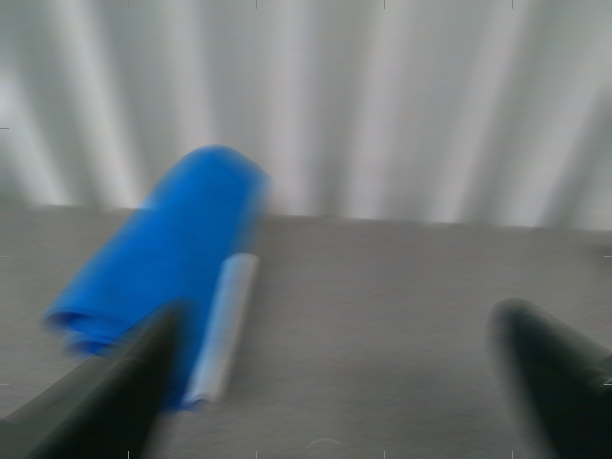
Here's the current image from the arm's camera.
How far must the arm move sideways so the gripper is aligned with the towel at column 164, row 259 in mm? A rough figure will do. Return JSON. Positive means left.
{"left_mm": 131}
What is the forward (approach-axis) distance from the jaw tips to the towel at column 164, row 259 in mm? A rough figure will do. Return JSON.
{"estimate_mm": 198}
